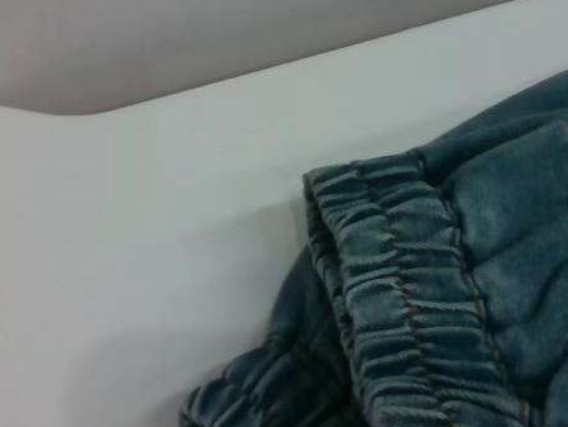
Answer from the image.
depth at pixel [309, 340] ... 24.7 cm.
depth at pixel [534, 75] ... 33.8 cm.
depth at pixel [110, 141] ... 30.4 cm.
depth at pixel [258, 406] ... 23.3 cm.
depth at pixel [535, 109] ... 31.8 cm.
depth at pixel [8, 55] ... 30.3 cm.
